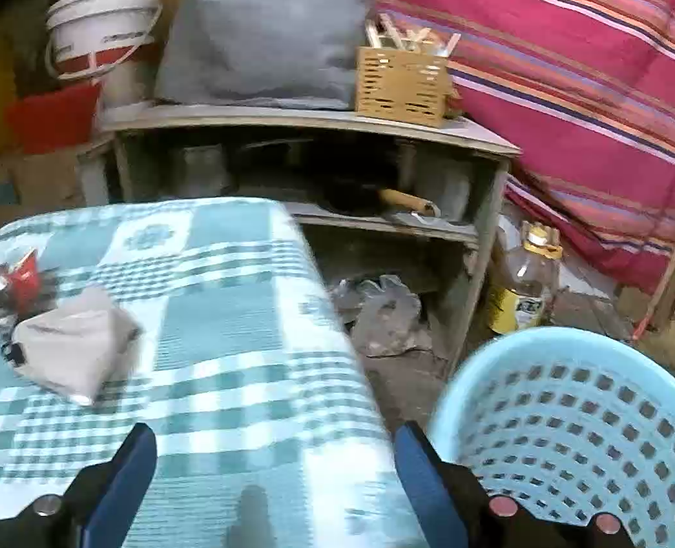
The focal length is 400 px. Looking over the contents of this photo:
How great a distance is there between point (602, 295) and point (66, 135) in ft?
5.745

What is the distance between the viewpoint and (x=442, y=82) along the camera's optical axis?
0.621 meters

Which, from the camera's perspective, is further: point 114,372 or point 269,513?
point 114,372

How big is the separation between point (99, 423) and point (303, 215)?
64.0 cm

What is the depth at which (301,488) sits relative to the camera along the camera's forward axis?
0.509 ft

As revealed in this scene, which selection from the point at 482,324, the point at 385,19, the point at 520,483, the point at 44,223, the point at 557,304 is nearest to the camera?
the point at 520,483

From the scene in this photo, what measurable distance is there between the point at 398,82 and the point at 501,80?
0.442 metres

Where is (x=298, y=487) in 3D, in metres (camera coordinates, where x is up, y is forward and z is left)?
(-0.093, 0.156, 0.015)

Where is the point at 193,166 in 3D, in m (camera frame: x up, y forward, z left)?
(0.237, 0.796, 0.301)

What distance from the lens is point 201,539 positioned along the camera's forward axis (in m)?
0.129

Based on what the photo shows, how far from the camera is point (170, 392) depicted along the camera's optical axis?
0.651 ft

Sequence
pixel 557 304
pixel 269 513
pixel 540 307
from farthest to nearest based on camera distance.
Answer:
pixel 557 304
pixel 540 307
pixel 269 513

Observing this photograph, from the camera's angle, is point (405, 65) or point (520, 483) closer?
point (520, 483)

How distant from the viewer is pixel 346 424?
187mm

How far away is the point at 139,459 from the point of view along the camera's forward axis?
0.283 ft

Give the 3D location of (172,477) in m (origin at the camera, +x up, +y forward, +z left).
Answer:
(-0.093, 0.152, 0.073)

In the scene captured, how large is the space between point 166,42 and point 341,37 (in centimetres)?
50.2

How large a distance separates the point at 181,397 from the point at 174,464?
0.044 metres

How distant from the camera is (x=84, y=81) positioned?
2.395ft

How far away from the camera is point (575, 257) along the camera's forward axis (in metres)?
1.229

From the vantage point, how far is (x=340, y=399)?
7.95 inches

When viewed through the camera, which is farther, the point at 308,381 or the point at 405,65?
the point at 405,65

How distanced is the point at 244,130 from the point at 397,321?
55.6cm
